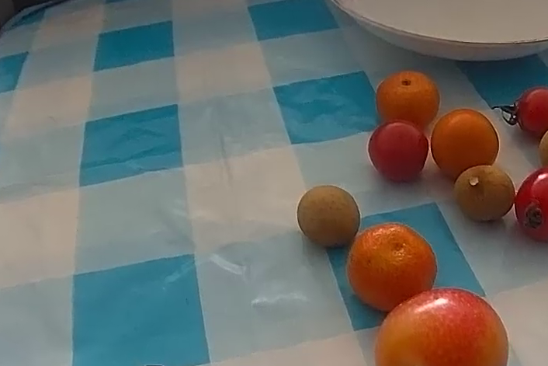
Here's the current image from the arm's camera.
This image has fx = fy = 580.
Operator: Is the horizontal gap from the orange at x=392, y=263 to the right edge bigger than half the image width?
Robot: no
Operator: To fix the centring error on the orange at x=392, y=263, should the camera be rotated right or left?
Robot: right
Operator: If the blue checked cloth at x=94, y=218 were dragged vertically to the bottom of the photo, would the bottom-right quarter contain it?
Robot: no
